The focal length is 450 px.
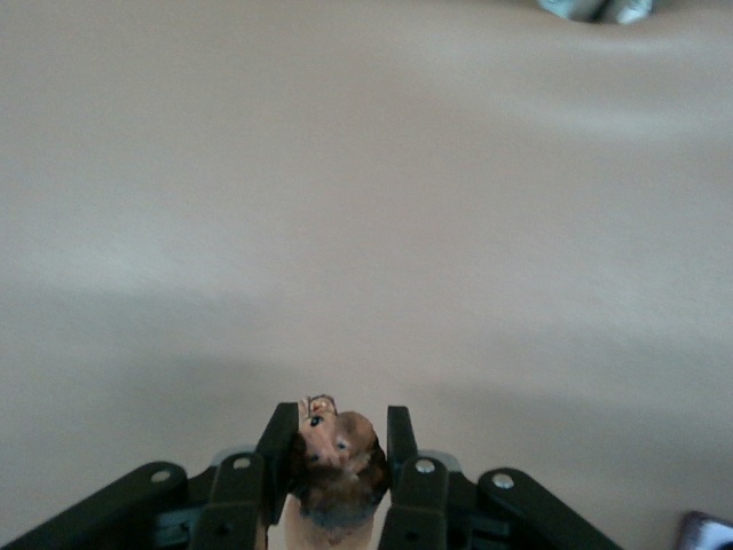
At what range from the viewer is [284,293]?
0.325 m

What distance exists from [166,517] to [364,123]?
290 millimetres

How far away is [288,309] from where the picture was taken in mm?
324

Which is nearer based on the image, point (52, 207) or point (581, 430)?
point (581, 430)

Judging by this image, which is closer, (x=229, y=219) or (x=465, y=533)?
(x=465, y=533)

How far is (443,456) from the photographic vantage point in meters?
0.301

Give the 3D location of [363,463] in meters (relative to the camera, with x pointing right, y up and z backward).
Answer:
(-0.002, -0.054, -0.131)

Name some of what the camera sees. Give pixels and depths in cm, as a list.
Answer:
- lion statue (336, 452): 12.9 cm

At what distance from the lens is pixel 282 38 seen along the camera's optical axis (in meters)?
0.340

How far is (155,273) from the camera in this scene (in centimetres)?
33.1

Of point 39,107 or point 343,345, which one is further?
point 39,107

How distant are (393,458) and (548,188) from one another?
260 mm

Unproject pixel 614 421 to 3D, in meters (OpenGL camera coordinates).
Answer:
(0.171, -0.099, -0.307)

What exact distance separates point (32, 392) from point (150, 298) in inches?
4.44

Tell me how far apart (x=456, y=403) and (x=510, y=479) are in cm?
21.0

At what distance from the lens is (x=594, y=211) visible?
0.319 meters

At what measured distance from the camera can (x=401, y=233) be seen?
324mm

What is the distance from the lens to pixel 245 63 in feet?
1.117
